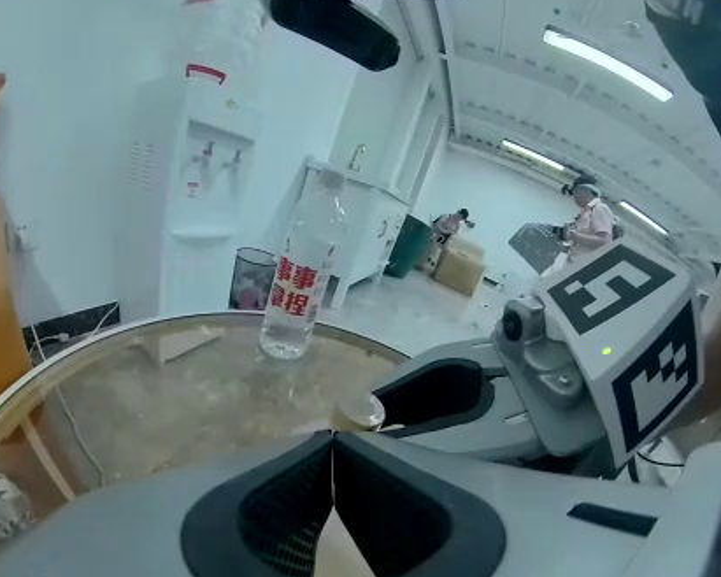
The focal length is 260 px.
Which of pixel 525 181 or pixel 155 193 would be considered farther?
pixel 525 181

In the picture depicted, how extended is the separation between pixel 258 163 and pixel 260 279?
569 millimetres

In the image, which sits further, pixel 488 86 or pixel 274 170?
pixel 488 86

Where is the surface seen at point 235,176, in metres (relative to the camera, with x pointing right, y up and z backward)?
(-0.376, 0.357, -0.744)

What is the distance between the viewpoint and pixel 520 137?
12.979 feet

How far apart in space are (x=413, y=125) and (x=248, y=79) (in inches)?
103.16

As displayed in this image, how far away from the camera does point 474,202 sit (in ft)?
16.625

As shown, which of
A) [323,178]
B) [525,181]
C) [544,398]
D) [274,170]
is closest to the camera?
[544,398]

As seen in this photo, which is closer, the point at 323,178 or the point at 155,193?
the point at 323,178

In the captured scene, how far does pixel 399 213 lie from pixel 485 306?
84.77 inches

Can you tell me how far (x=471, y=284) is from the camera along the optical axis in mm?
3560

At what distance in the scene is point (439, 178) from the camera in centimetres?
522.3

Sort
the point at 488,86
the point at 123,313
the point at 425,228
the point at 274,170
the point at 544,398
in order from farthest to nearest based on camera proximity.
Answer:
the point at 488,86 → the point at 425,228 → the point at 274,170 → the point at 123,313 → the point at 544,398

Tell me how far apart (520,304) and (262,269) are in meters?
1.228

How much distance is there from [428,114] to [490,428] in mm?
4546

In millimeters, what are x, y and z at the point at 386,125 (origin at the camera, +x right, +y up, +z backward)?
(318, 1770, -2699)

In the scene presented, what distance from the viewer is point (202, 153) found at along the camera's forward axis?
59.9cm

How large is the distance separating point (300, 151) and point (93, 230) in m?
1.122

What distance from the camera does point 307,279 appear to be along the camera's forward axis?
0.288m

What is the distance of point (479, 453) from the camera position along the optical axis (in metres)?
0.110

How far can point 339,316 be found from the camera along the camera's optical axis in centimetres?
161.4

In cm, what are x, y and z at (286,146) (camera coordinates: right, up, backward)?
(-36.9, 75.6, -128.9)

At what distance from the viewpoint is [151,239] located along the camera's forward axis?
603 millimetres
